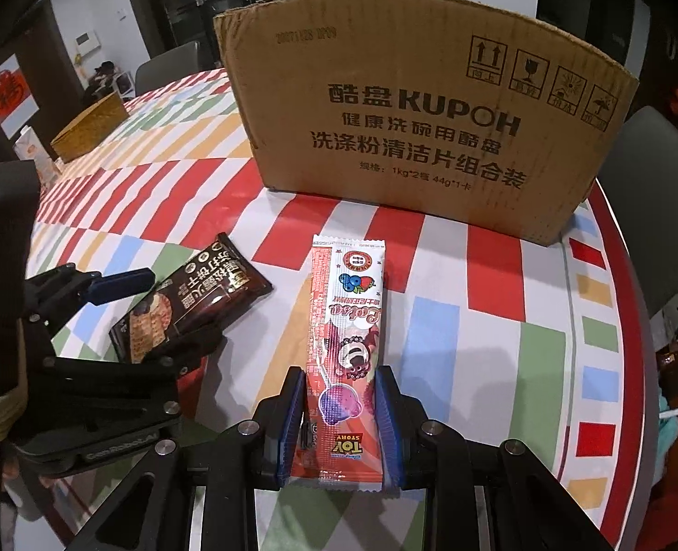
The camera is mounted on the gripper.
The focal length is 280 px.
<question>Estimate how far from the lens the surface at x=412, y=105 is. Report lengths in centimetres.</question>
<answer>12.7 cm.</answer>
